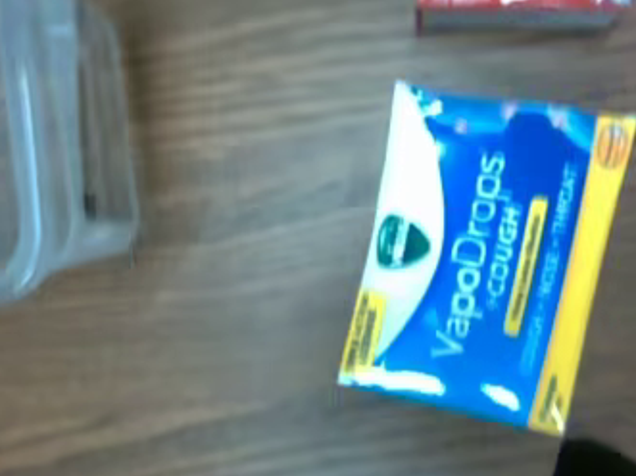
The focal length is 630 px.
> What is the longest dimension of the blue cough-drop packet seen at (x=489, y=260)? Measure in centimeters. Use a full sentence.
In real life, the blue cough-drop packet seen at (x=489, y=260) is about 11.0 cm long.
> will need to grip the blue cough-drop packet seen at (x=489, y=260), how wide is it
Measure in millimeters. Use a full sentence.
To grasp the blue cough-drop packet seen at (x=489, y=260), the gripper must open about 76 mm.
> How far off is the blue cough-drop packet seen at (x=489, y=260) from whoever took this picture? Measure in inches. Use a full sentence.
The blue cough-drop packet seen at (x=489, y=260) appears at a camera distance of 8.5 in.
